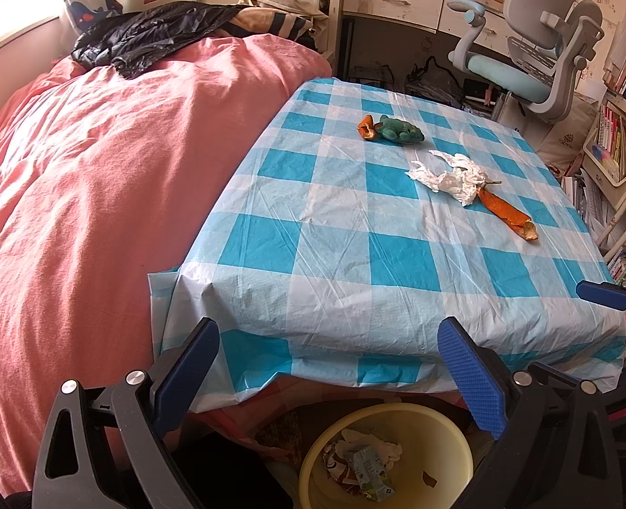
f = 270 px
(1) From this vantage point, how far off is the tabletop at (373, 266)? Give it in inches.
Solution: About 7.8 in.
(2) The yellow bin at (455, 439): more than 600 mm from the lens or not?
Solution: No.
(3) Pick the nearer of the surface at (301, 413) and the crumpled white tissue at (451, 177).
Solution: The crumpled white tissue at (451, 177).
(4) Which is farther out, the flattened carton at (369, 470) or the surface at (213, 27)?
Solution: The surface at (213, 27).
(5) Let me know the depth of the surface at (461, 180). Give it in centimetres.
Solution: About 27.7 cm.
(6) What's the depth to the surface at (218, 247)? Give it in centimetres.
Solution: About 20.1 cm.
